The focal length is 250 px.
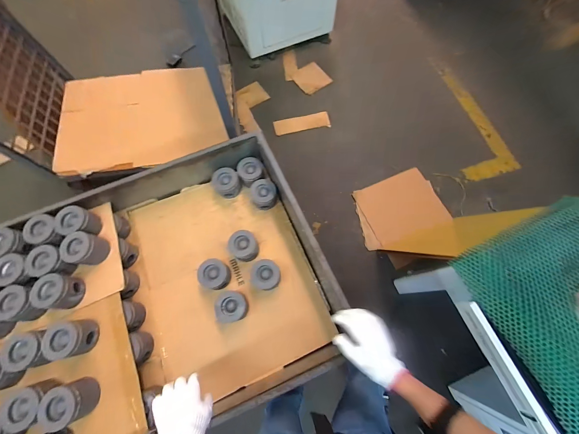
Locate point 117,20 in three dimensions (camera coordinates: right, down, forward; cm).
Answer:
(-116.9, -133.3, 168.5)

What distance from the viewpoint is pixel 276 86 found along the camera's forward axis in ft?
6.10

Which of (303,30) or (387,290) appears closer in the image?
(387,290)

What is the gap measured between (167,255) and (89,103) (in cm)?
132.9

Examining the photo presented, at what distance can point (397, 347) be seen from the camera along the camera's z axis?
133.8 cm

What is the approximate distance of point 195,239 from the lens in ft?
2.96

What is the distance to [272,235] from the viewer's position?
887 mm

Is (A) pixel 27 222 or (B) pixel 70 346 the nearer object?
(B) pixel 70 346

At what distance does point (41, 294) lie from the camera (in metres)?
0.68

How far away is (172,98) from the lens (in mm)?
1623

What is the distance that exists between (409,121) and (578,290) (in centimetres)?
113.8

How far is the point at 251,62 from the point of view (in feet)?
6.21

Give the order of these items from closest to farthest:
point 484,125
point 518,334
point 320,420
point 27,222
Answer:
point 320,420 < point 518,334 < point 27,222 < point 484,125

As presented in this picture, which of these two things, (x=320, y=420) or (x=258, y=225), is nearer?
(x=320, y=420)

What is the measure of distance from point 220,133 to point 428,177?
131.8 cm

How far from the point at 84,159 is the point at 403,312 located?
1.98m

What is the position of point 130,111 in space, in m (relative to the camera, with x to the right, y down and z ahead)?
(-1.012, -0.670, 1.575)

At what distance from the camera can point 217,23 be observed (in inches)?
51.98

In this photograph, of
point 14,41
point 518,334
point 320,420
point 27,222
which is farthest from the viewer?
point 14,41

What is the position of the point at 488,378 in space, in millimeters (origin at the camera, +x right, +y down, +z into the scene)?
(781, 633, 973)

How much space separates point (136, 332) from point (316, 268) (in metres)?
0.57

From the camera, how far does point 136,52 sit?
1.81 m

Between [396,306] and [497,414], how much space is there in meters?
0.54
